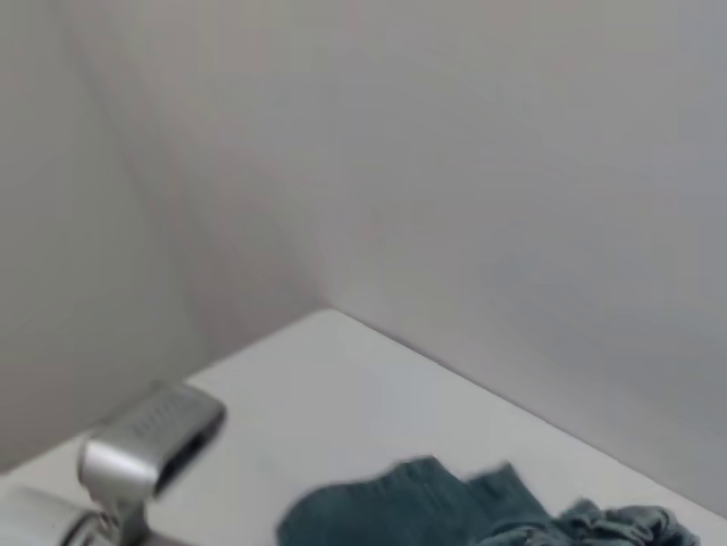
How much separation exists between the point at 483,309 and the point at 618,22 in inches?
11.70

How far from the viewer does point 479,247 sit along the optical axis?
0.579 m

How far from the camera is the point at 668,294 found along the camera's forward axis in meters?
0.428

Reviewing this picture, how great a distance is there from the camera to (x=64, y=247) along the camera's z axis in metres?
1.269

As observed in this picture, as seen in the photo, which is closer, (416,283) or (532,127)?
(532,127)

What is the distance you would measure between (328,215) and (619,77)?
448 millimetres

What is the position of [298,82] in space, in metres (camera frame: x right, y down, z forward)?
(-0.075, -0.196, 0.705)

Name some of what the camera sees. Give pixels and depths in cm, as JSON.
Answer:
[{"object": "shorts", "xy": [454, 506], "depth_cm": 54.7}]

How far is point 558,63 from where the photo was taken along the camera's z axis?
41.9cm

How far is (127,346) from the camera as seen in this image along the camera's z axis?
1.408m

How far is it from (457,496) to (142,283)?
993 millimetres

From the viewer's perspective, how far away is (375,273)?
766mm

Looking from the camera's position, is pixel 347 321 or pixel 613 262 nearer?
pixel 613 262

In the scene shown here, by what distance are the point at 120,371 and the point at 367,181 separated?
3.075ft

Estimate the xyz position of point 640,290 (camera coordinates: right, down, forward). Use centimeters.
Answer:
(17.3, 1.0, 44.6)

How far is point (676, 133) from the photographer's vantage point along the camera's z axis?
0.373 meters

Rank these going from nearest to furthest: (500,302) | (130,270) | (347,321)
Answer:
(500,302)
(347,321)
(130,270)

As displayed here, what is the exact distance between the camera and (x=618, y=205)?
428mm
